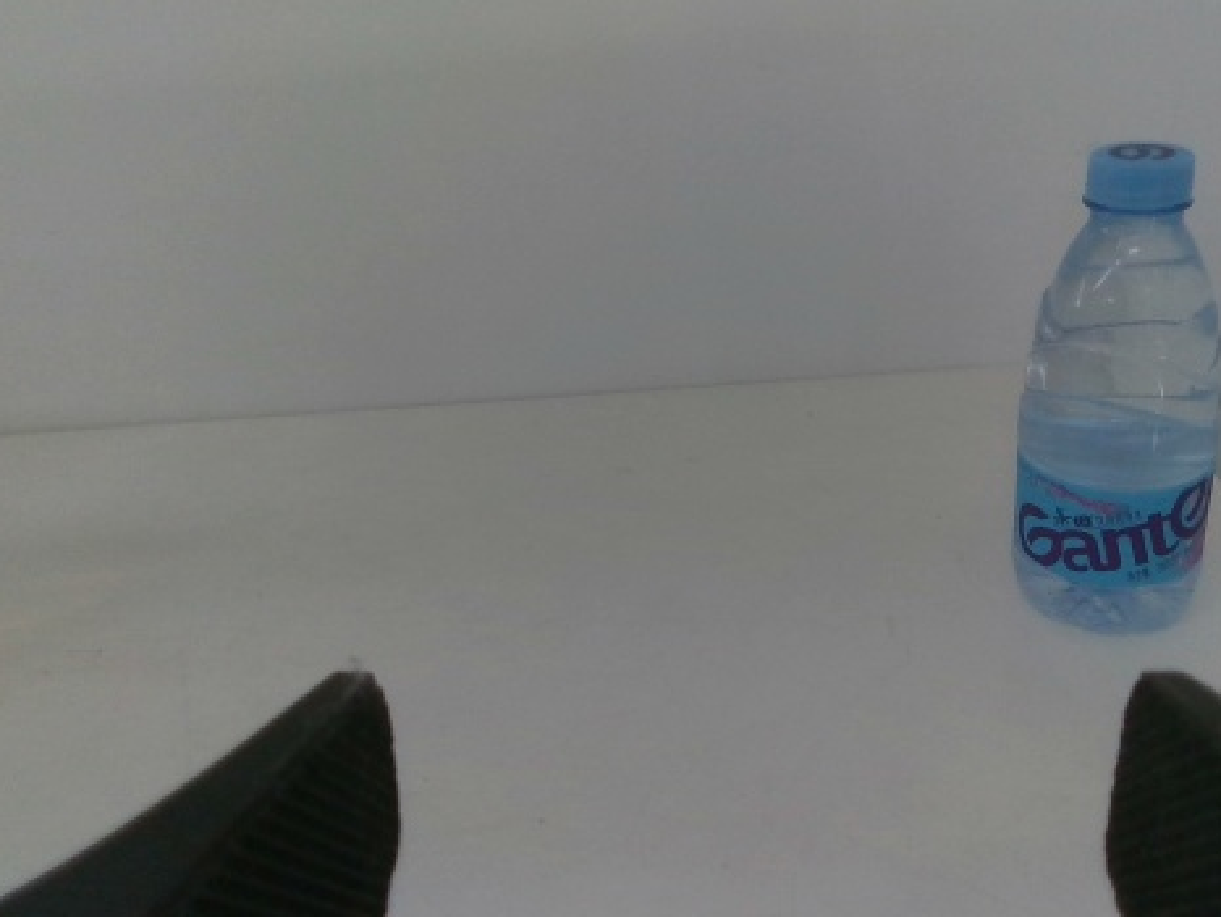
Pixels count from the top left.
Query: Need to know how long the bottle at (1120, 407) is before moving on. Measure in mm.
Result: About 159 millimeters.
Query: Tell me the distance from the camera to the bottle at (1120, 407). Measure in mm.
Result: About 377 millimeters.
